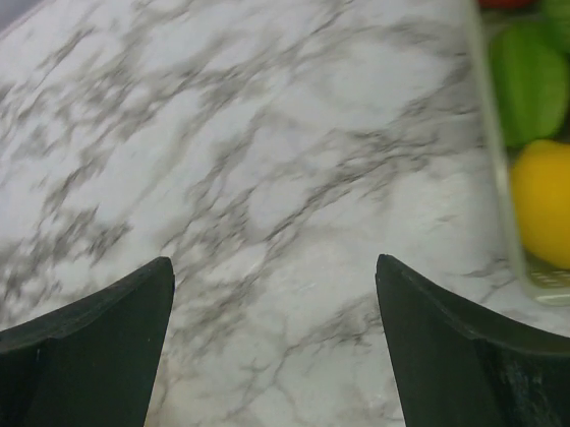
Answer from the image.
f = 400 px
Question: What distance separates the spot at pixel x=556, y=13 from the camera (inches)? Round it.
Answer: 10 in

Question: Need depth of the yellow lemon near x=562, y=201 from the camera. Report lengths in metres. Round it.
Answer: 0.25 m

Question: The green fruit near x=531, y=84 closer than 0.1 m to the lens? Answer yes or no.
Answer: no

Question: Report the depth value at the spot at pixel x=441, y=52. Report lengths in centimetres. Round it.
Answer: 34 cm

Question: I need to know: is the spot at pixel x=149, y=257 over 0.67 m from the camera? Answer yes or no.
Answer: no

